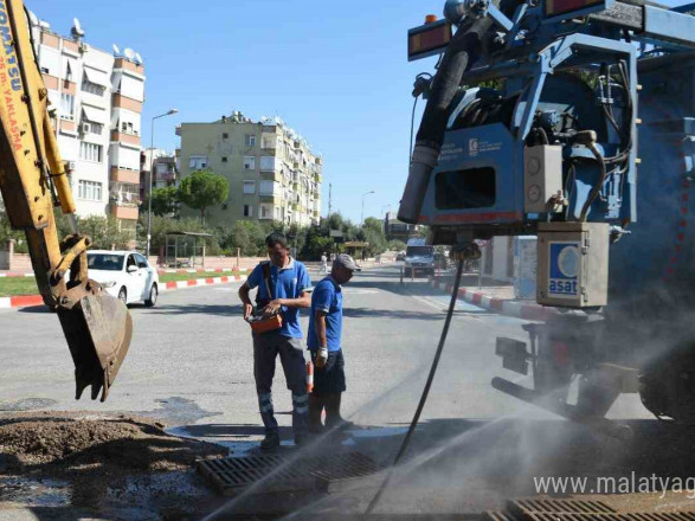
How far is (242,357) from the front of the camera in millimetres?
11678

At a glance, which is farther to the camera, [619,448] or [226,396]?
[226,396]

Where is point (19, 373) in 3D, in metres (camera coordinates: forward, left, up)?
(9.71, 4.03, -1.39)

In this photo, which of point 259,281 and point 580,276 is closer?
point 580,276

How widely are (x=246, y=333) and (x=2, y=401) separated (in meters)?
7.24

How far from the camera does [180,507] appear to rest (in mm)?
4837

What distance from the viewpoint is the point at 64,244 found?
5.81 m

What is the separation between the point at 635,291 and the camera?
5.93 m

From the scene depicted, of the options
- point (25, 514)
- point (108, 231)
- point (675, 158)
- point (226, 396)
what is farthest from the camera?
point (108, 231)

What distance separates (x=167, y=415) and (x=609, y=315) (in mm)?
4112

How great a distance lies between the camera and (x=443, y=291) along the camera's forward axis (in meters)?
34.4

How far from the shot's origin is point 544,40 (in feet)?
17.3

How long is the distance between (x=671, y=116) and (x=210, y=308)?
16.4 metres

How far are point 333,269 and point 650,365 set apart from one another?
2488 millimetres

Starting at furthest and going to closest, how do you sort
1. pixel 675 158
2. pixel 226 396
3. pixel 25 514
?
pixel 226 396
pixel 675 158
pixel 25 514

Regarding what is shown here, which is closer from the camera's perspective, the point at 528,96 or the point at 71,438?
the point at 528,96

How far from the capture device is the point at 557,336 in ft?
19.4

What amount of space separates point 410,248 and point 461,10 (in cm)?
4564

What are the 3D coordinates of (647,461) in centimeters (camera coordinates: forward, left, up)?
(600, -223, -150)

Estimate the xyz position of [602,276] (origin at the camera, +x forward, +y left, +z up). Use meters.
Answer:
(4.73, -1.50, -0.09)

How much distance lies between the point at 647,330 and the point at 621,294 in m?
0.33

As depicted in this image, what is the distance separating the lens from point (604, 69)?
521cm

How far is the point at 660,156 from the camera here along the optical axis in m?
5.67
